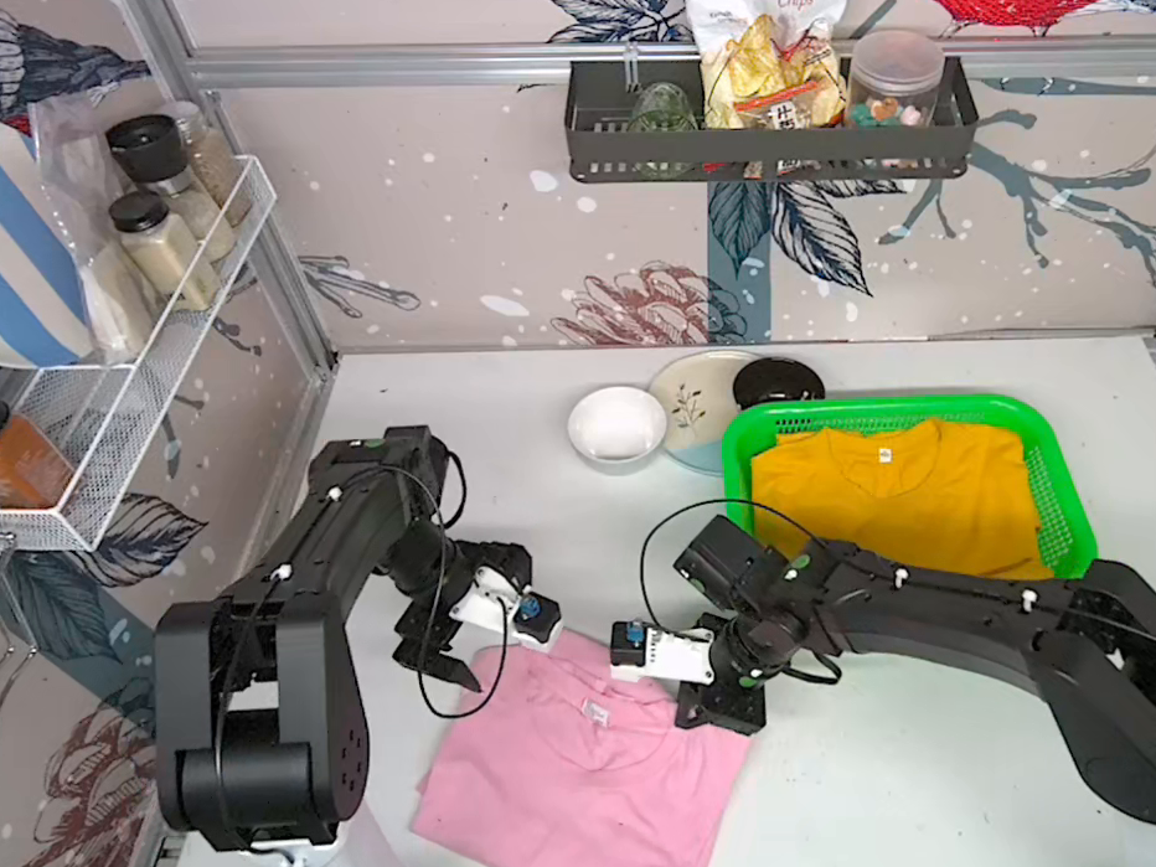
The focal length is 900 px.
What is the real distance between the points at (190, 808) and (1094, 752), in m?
0.492
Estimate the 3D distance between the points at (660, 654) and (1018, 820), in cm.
37.9
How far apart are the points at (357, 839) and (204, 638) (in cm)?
17.9
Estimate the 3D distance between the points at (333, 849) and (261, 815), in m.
0.054
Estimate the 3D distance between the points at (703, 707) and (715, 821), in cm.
13.6
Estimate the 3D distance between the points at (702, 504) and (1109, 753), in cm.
39.8
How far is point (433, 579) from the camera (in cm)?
75.9
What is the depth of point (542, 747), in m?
0.874
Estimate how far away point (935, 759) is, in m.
0.882
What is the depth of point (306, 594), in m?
0.507
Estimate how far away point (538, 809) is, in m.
0.841
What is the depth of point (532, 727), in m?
0.889
